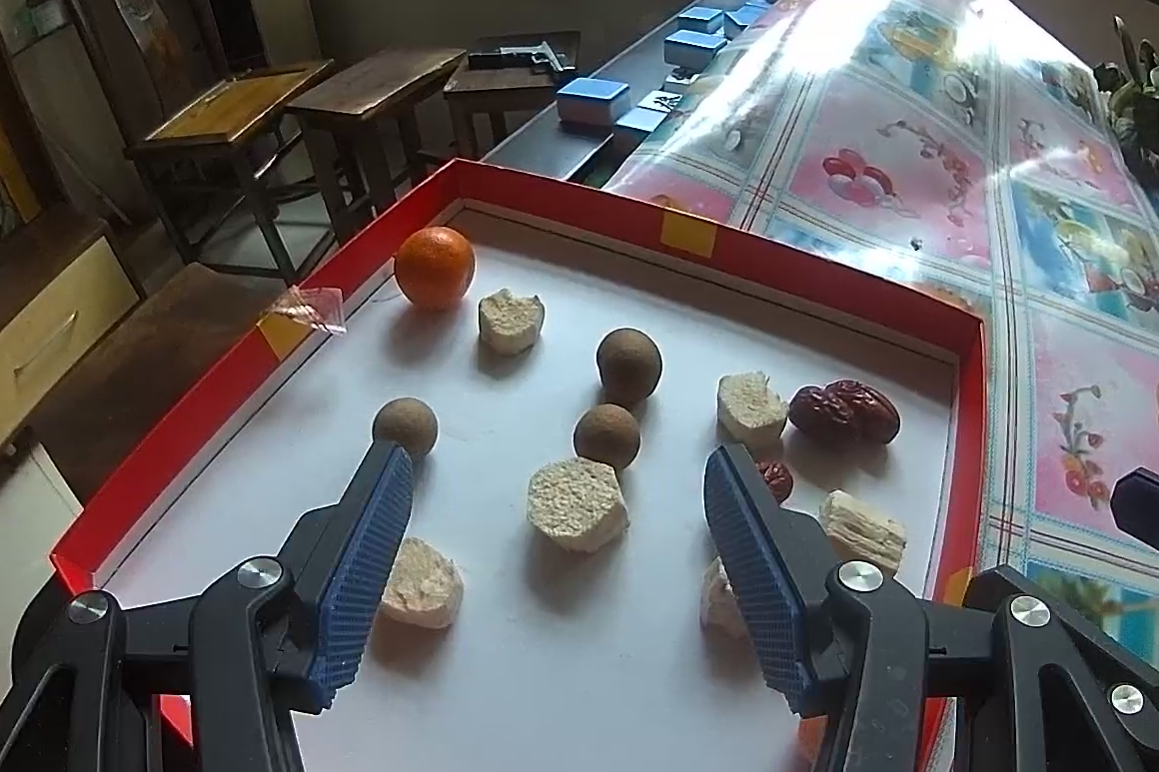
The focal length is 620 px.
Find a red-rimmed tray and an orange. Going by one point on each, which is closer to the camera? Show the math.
Red-rimmed tray: at (588, 750), depth ≈ 13.7 cm
Orange: at (433, 264), depth ≈ 24.6 cm
Depths: 13.7 < 24.6
Closer to the camera: red-rimmed tray
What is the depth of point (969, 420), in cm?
19.0
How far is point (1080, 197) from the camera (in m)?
0.32
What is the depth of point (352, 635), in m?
0.08
